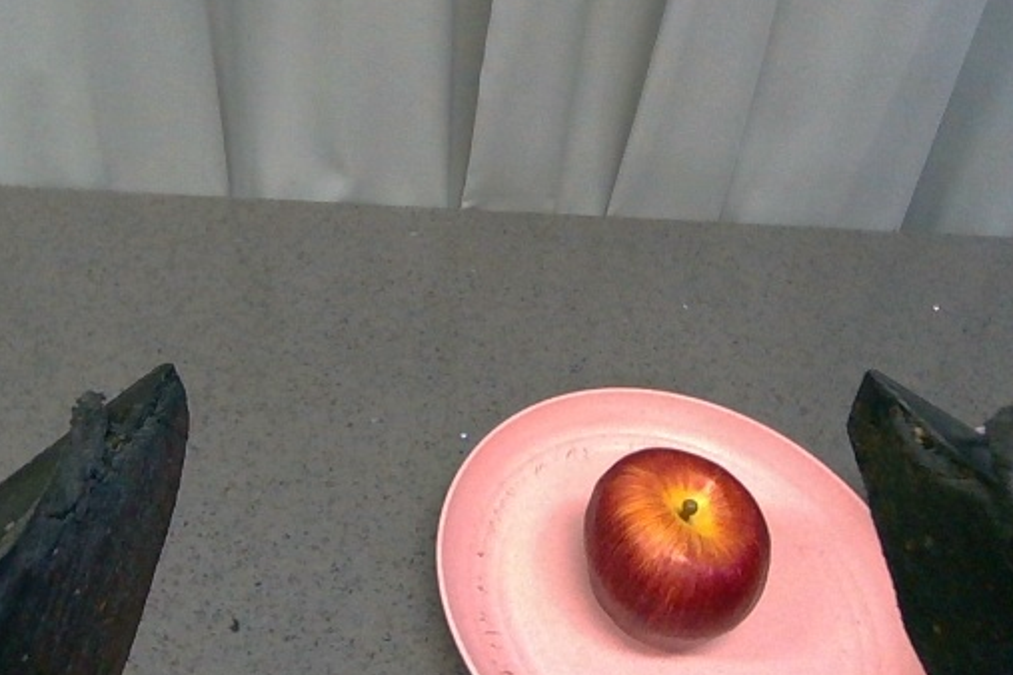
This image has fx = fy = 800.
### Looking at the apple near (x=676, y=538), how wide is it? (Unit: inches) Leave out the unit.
3.1

